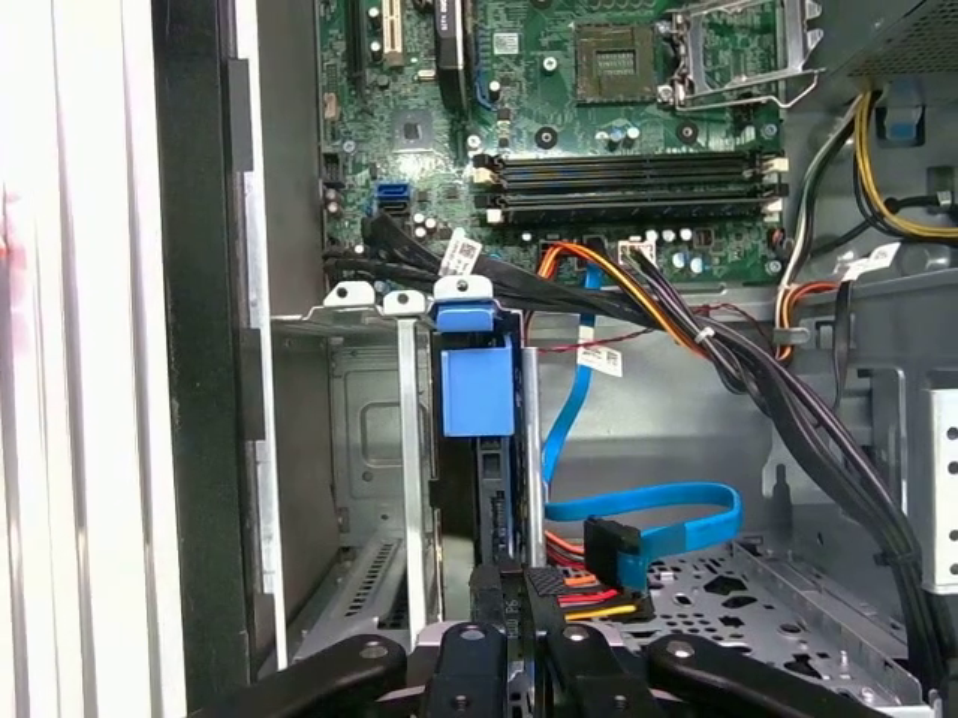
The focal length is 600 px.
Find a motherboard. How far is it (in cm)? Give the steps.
Pixel: (520, 126)
Opposite edges: (322, 142), (782, 142)
Span in the image = 782 - 322 = 460 px
Real span ≈ 24.7 cm
Distance = focal length * real span / span in the image = 600 * 24.7 / 460 = 32.2 cm
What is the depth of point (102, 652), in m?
0.346
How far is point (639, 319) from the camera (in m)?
0.271
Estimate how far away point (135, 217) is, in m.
0.345
